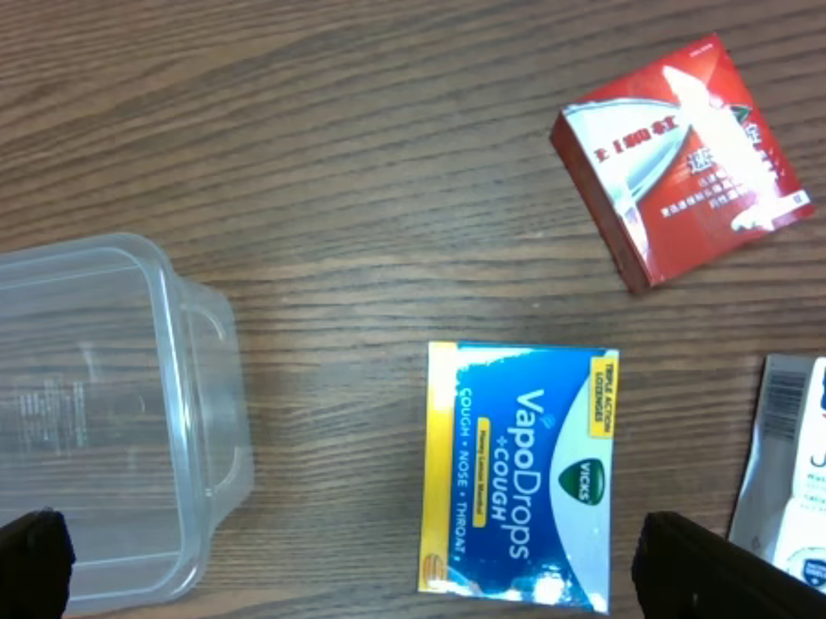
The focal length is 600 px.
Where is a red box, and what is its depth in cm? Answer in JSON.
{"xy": [689, 185], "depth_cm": 25.0}
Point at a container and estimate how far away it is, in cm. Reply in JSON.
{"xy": [6, 385], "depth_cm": 33.1}
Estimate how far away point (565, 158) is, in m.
0.282
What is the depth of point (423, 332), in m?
0.296
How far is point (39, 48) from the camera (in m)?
0.337
